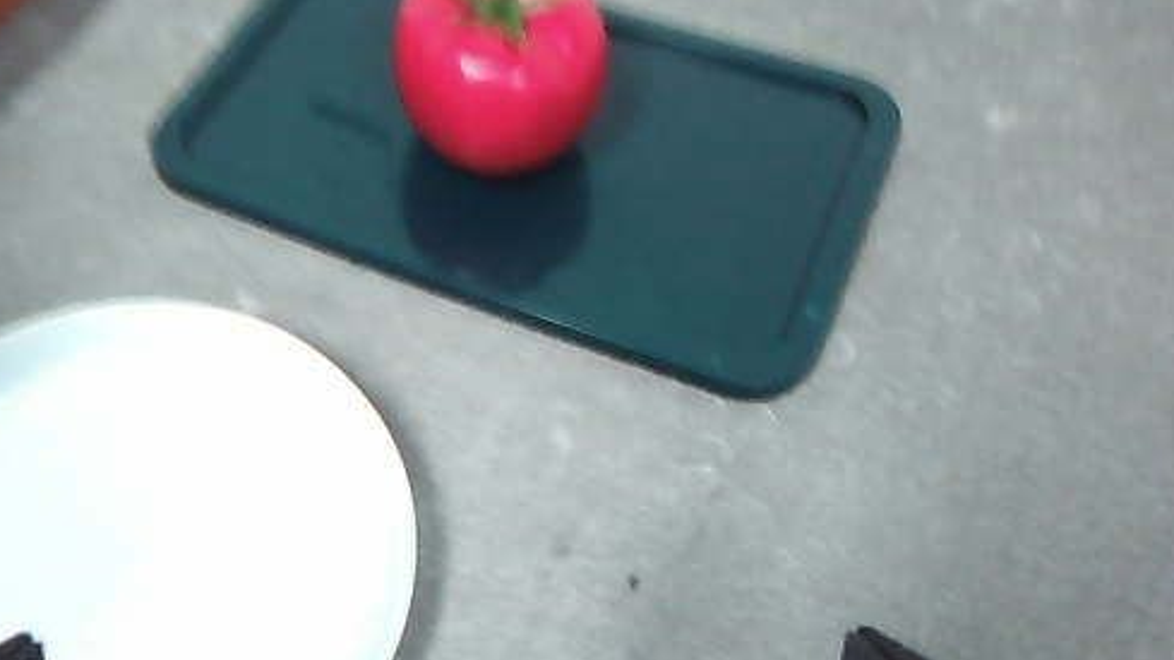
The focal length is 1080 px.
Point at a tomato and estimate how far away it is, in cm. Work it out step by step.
Location: (500, 51)
Endpoints: (394, 55), (608, 55)
Size in pixels = 608 − 394 = 214 px
Real size ≈ 7.6 cm
Distance from the camera = focal length × real size ÷ size in pixels = 1080 × 7.6 ÷ 214 = 38.4 cm
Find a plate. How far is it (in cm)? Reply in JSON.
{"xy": [114, 582], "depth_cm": 33.7}
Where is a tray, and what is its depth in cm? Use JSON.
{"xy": [735, 195], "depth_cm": 41.4}
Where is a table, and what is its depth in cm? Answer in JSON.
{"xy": [663, 603], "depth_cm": 33.4}
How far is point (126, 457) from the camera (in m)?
0.359
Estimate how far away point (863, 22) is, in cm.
46.7
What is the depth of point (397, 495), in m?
0.337
